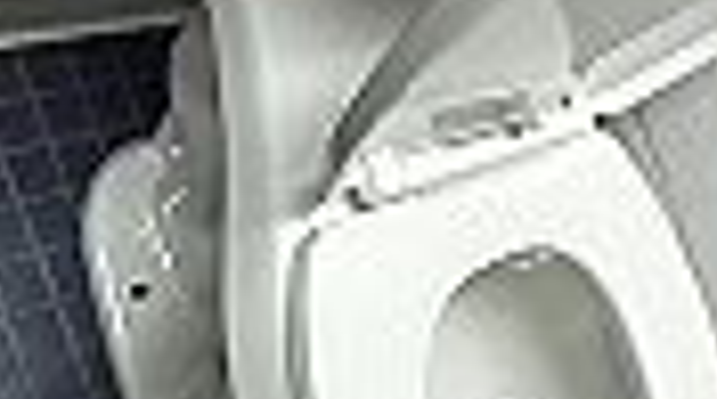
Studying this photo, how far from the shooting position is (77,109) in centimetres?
77.7

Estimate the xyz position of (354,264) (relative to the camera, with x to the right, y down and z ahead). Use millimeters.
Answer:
(-2, 35, 384)

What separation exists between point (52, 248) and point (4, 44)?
213mm

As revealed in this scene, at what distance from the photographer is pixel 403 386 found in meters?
0.376

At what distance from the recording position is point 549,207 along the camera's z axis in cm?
48.1

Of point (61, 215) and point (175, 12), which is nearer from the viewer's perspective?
point (61, 215)

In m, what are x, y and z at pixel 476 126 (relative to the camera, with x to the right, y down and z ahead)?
(0.073, -0.045, 0.463)

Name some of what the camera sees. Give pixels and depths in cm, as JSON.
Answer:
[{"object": "toilet", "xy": [362, 386], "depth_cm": 36.3}]

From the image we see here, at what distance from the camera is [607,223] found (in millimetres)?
509

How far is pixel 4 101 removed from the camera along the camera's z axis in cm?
73.5

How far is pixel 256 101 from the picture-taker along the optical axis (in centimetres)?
40.8

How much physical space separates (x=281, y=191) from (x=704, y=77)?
386 millimetres

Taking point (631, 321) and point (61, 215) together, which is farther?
point (61, 215)

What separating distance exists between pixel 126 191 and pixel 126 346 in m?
0.158

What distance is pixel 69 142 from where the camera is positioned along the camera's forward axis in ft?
2.501

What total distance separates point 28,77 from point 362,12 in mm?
452

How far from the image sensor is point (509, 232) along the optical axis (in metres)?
0.455

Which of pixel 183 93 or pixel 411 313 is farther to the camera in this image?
pixel 183 93
